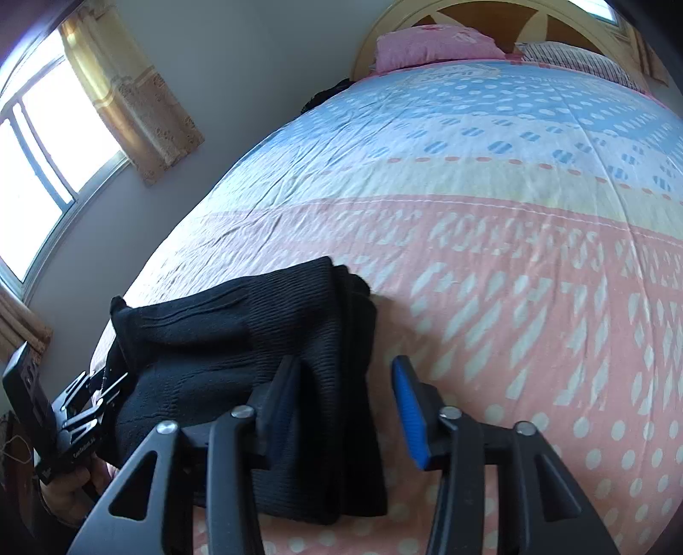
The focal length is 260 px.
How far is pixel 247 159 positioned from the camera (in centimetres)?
51.5

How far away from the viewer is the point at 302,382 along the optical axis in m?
0.110

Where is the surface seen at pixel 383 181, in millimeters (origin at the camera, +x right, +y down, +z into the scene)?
(35, -95, 206)

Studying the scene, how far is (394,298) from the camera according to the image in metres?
0.134

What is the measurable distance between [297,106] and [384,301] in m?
1.978

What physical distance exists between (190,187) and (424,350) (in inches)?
56.73

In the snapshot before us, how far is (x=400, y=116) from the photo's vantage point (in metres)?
0.319

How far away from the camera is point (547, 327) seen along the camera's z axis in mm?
90

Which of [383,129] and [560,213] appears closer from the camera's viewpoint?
[560,213]

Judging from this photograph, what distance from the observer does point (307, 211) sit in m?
0.225

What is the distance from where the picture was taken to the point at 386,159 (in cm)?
23.2

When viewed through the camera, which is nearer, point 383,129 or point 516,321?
point 516,321

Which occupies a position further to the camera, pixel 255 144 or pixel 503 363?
pixel 255 144

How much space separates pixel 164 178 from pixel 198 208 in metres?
0.959

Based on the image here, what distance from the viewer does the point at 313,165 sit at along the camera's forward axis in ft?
0.994

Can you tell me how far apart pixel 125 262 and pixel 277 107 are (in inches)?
52.71

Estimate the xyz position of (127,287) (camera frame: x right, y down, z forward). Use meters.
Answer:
(-1.069, -0.032, 0.986)

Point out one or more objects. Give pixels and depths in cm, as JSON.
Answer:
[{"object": "pants", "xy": [256, 325], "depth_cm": 12.9}]
